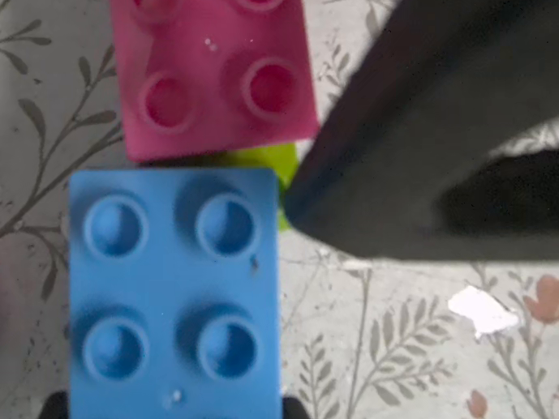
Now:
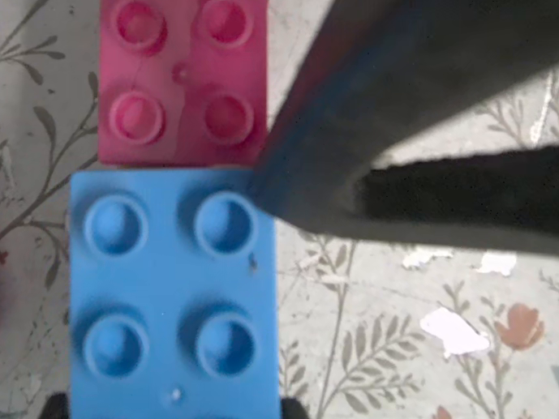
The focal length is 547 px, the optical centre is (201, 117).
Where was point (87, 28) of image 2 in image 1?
[76, 9]
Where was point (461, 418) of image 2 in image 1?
[495, 400]
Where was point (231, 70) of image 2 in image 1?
[268, 37]
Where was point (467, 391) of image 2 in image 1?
[500, 372]
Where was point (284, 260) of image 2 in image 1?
[302, 250]
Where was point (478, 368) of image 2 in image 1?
[509, 346]
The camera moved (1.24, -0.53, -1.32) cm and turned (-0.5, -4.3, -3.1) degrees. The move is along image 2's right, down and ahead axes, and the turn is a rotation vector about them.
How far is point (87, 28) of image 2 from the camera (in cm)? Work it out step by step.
Same point in image 1: (76, 9)
Lens distortion: small, but non-square pixels can throw off triangulation
Depth ~ 16.1 cm
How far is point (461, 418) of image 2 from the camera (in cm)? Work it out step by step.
Same point in image 1: (495, 400)
Lens distortion: small, but non-square pixels can throw off triangulation
Depth ~ 15.2 cm
